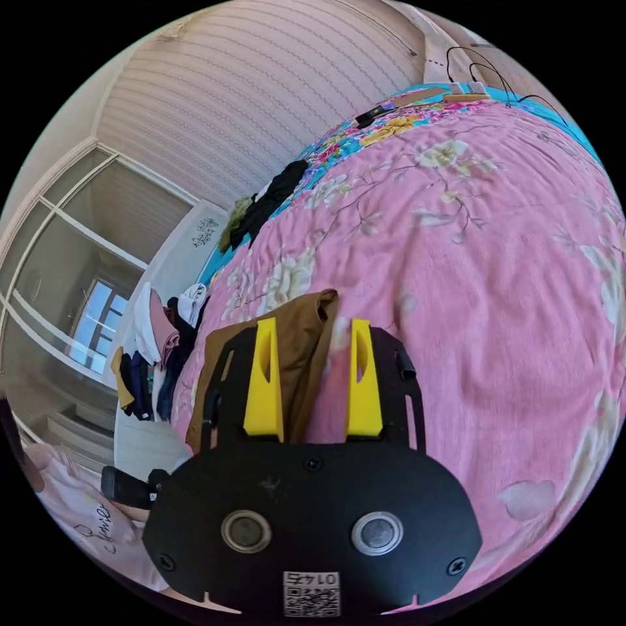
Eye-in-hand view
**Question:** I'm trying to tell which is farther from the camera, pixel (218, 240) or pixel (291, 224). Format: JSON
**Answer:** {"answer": "pixel (218, 240)"}

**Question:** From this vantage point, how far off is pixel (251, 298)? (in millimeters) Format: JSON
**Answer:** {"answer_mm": 447}

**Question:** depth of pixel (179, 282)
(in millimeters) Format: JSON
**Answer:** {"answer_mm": 1280}

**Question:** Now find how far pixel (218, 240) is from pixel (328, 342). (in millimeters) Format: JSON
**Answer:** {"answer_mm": 1913}

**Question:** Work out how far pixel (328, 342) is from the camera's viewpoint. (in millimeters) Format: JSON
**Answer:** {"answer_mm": 194}

